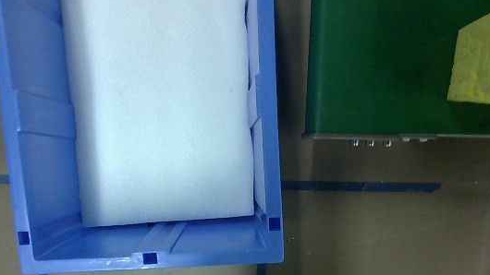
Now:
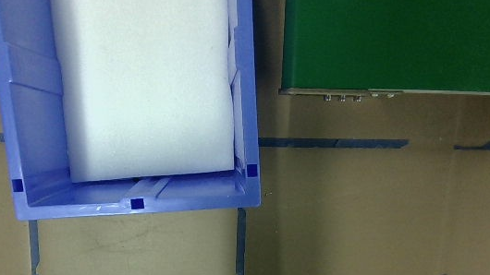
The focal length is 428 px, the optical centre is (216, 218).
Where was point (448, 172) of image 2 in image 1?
[486, 217]
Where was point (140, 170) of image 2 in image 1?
[154, 215]
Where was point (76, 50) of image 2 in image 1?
[90, 92]
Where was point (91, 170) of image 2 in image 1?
[104, 215]
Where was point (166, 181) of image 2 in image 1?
[182, 227]
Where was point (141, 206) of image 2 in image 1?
[154, 261]
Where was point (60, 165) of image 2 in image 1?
[71, 211]
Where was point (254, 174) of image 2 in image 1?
[277, 228]
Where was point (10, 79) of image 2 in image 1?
[18, 128]
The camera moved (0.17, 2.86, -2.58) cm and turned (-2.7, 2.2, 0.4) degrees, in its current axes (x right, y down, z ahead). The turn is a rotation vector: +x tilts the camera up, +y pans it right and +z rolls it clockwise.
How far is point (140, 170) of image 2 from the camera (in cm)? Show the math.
Same point in image 1: (154, 215)
Lens distortion: small
With the camera's turn undone = (154, 215) rotated by (2.7, -2.2, -0.4) degrees = (137, 195)
Parallax in y = 195 - 170 = 25 px
Pixels from centre = 195 - 218 = -23 px
Depth = (focal length * move down - pixels from centre * move ahead) / parallax = (428 * 2.86 - (-23) * (-2.58)) / 25 = (1224.08 - 59.34) / 25 = 1164.74 / 25 = 46.6 cm
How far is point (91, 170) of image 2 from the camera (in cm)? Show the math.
Same point in image 1: (104, 215)
Lens distortion: small
With the camera's turn undone = (104, 215) rotated by (2.7, -2.2, -0.4) degrees = (86, 196)
Parallax in y = 196 - 170 = 26 px
Pixels from centre = 196 - 218 = -22 px
Depth = (focal length * move down - pixels from centre * move ahead) / parallax = (428 * 2.86 - (-22) * (-2.58)) / 26 = (1224.08 - 56.76) / 26 = 1167.32 / 26 = 44.9 cm
